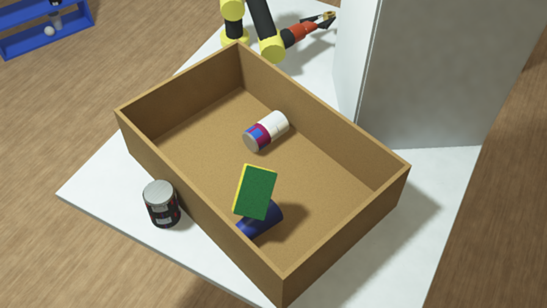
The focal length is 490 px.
Prompt: Is pixel [348, 181] more than 9.9 ft from where the picture was taken?
a: Yes
b: No
Response: b

Prompt: Measure the straight-line distance from pixel [221, 11] to the sponge @ [254, 192].
a: 2.1 ft
b: 0.7 ft
c: 1.2 ft
Response: a

Prompt: camera to the can @ [265, 131] distance pls
a: 2.6 ft
b: 6.9 ft
c: 4.2 ft
d: 1.6 ft
Response: c

Prompt: Check which of pixel [154, 104] and the sponge @ [254, 192] is farther from the camera.
a: pixel [154, 104]
b: the sponge @ [254, 192]
Response: a

Prompt: Going by depth from the camera, is pixel [76, 80] the nearer one relative to pixel [469, 117]?
a: No
b: Yes
Response: a

Prompt: Depth ordering question: pixel [115, 128] in front of pixel [220, 65] relative to the camera?
a: Yes
b: No
Response: b

